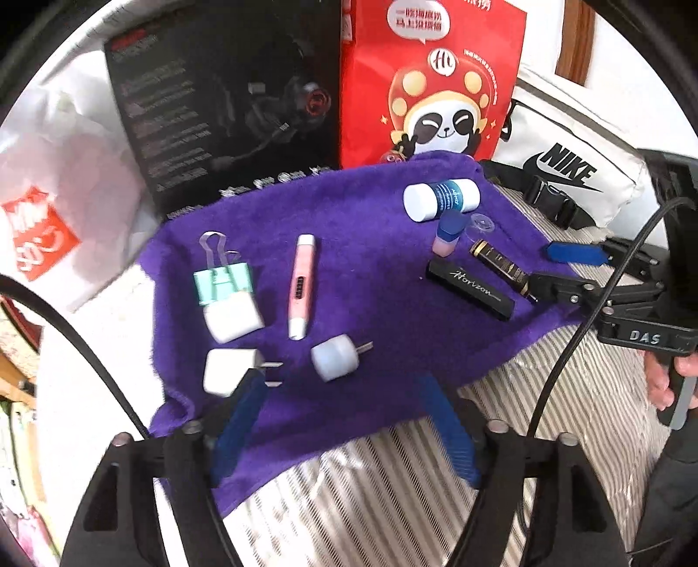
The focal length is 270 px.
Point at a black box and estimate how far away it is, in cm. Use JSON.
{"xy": [217, 104], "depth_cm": 16.5}
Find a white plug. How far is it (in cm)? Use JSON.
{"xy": [230, 371], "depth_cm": 13.6}
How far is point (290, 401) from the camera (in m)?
0.15
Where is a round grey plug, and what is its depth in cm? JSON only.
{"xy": [336, 357], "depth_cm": 14.7}
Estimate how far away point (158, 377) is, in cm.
12.2
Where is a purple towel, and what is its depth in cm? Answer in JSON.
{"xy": [358, 261], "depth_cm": 21.2}
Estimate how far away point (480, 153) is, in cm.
29.5
